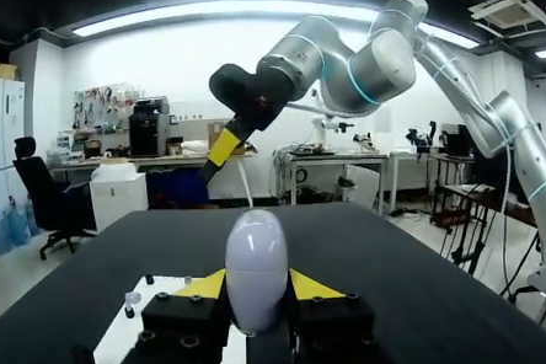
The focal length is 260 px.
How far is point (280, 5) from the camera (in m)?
2.482
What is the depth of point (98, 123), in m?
2.962
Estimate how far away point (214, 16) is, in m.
2.912
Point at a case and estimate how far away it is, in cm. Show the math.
Pixel: (256, 263)
Endpoints: (225, 272), (288, 272)
Size in pixels = 288 − 225 = 63 px
Physical size ≈ 2.5 cm
Distance from the camera = focal length × physical size ÷ size in pixels = 260 × 2.5 ÷ 63 = 10.3 cm
